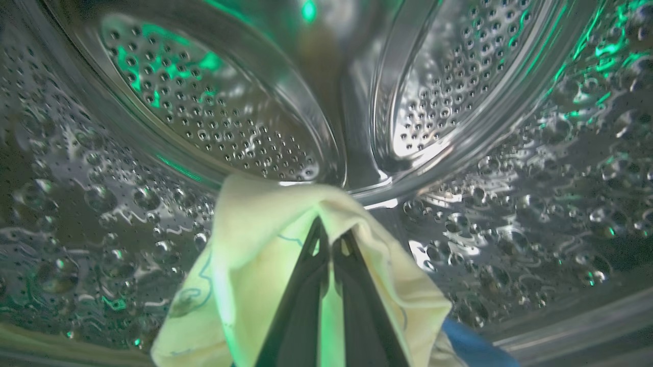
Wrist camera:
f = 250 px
Between point (366, 193) and point (551, 36), the one that comes first in depth is point (551, 36).
The z-distance from the camera to point (381, 142) is 9.6 in.
distance from point (381, 142) to point (366, 193) is roughly 2.4 in
